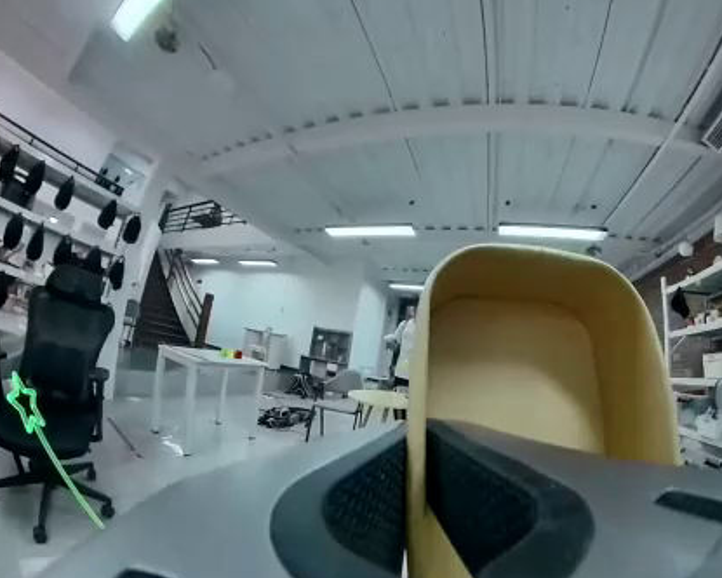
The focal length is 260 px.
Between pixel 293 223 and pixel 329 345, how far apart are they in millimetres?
2344

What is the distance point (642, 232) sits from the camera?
224.5cm

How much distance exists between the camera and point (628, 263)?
2936mm

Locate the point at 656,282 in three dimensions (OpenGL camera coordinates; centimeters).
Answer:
(409.7, 10.9, -226.3)

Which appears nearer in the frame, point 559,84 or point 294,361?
point 559,84

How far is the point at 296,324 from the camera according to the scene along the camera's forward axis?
536.9cm

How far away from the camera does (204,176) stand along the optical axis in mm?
3105

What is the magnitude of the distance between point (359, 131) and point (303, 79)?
625 mm

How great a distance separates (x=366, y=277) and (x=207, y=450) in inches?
147.90

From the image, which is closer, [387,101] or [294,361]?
[387,101]

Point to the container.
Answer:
(545,354)

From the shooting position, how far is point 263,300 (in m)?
5.658

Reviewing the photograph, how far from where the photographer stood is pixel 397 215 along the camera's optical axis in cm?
367.2

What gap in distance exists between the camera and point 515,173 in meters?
2.236

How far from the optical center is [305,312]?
5.328m

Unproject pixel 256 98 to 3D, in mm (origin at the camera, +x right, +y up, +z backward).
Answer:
(-1005, 1684, -2080)

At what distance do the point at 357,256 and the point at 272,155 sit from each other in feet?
9.036

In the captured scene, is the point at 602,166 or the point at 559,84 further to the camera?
the point at 602,166
